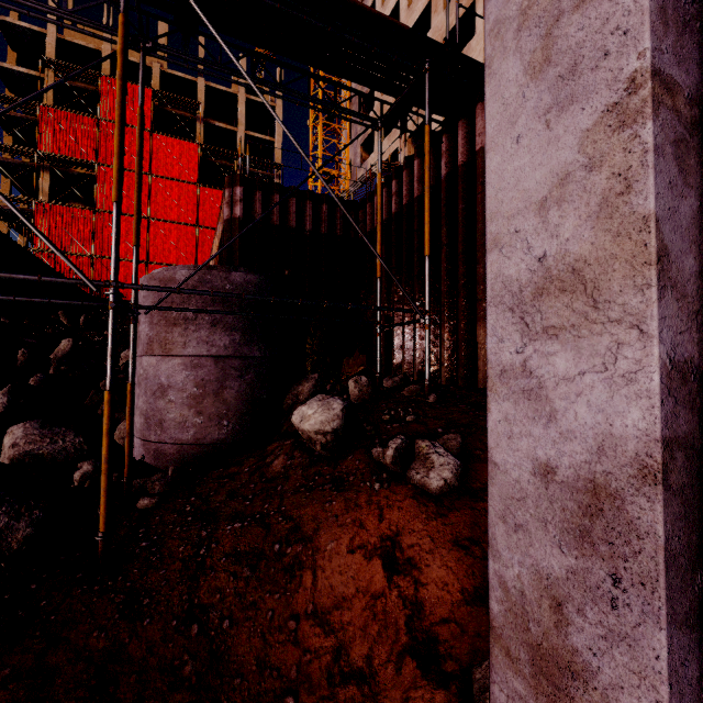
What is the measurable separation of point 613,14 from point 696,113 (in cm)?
40

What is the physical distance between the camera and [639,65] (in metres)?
1.01

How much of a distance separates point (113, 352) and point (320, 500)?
264 cm

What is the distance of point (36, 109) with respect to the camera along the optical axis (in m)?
29.3

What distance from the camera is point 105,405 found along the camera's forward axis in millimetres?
3572

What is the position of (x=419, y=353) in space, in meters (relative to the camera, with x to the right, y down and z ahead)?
(1.57, 0.04, 8.17)

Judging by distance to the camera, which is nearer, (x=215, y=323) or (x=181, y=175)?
(x=215, y=323)

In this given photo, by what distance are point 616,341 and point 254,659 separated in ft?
10.3

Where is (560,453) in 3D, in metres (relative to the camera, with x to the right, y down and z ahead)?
(0.71, 0.35, 1.20)

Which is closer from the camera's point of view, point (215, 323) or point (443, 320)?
point (215, 323)

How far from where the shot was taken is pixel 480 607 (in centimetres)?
238

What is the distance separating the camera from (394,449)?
363 centimetres

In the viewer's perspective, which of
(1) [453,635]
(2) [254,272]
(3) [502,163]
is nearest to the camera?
(3) [502,163]

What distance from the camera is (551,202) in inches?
49.2

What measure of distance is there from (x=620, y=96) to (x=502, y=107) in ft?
1.66

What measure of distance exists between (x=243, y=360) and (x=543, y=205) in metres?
5.63

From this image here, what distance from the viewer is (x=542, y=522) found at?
1.25 meters

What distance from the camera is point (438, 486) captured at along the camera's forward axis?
3230 millimetres

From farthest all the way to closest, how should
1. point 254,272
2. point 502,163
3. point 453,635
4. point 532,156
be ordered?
point 254,272
point 453,635
point 502,163
point 532,156

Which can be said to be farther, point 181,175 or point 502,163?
point 181,175

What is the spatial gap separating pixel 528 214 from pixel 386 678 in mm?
2806

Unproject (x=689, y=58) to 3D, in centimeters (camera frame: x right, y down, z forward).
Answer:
(105, -91, 109)

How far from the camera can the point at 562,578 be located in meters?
1.18
